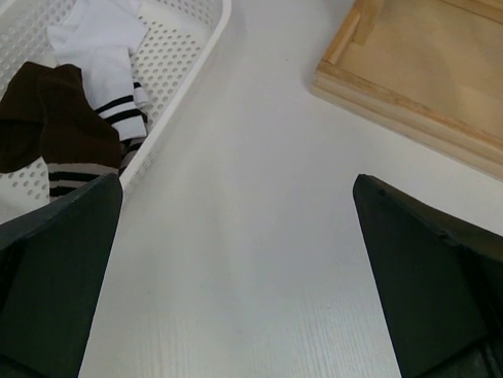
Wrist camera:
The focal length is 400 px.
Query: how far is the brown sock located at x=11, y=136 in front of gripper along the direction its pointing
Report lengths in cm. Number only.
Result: 20.1
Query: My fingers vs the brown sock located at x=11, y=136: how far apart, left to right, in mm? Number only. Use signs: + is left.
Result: 259
